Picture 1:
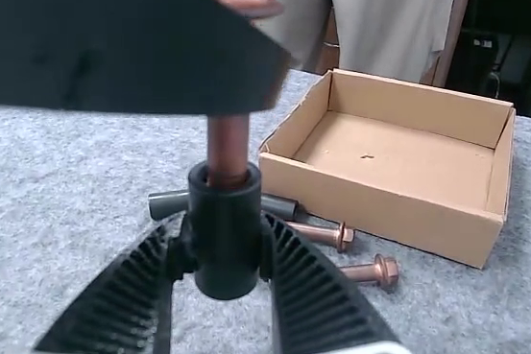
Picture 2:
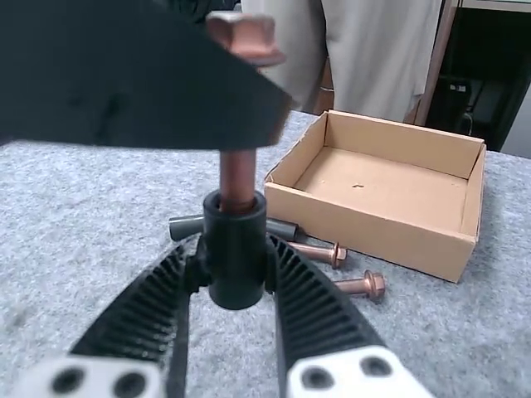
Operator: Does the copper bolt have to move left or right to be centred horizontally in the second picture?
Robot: left
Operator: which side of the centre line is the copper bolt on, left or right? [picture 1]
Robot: right
